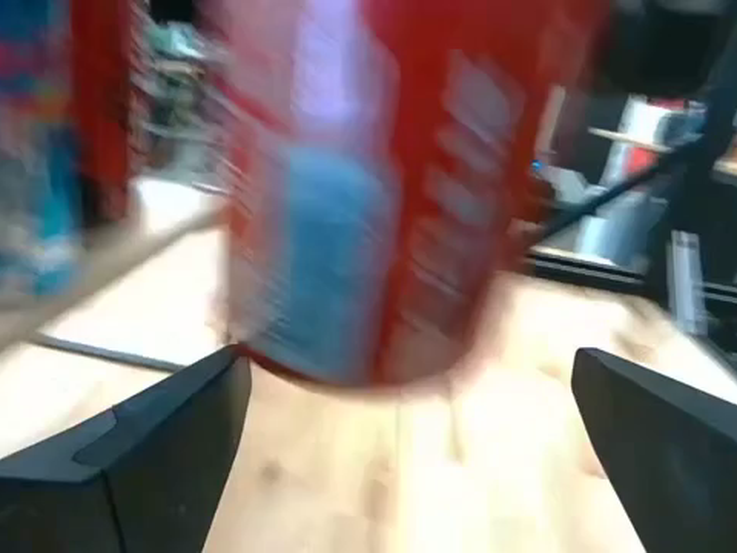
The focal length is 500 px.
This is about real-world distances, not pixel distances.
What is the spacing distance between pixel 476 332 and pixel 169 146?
4.93 metres

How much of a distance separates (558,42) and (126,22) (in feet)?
0.67

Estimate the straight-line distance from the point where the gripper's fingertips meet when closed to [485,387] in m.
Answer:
0.36

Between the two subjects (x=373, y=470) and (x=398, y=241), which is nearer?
(x=398, y=241)

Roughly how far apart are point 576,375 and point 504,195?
0.160 ft

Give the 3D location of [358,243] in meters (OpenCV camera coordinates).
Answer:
(-0.001, -0.005, 0.075)

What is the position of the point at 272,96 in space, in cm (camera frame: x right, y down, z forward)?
(-1.3, -2.5, 7.0)

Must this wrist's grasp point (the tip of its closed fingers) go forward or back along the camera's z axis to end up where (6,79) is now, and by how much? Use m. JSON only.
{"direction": "forward", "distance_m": 0.032}

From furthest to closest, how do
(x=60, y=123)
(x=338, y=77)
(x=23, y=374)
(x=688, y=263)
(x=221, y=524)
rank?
(x=688, y=263), (x=23, y=374), (x=221, y=524), (x=60, y=123), (x=338, y=77)

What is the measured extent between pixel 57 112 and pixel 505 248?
0.15 meters

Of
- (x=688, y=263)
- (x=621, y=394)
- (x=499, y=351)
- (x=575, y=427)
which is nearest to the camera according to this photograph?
(x=621, y=394)

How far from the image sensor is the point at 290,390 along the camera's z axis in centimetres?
39.3

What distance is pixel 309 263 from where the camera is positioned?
0.253 feet

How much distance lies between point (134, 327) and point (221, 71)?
418mm

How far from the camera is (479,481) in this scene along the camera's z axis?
334mm

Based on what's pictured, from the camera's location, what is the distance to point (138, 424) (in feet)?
0.22

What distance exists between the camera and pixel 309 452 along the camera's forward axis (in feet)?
1.10

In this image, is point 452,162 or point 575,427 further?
point 575,427

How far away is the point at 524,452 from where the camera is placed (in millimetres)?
369

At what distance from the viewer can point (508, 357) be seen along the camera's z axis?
50.5cm

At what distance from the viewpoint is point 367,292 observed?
78mm

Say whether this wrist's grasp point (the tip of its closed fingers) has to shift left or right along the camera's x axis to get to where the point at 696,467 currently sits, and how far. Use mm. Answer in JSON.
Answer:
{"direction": "right", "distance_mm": 38}

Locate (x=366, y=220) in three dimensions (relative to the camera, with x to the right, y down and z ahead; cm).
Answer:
(0.0, -0.8, 7.3)

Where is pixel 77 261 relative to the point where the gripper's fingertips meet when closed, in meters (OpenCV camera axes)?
(-0.131, -0.026, 0.095)

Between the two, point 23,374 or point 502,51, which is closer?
point 502,51

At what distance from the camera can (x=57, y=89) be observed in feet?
0.51
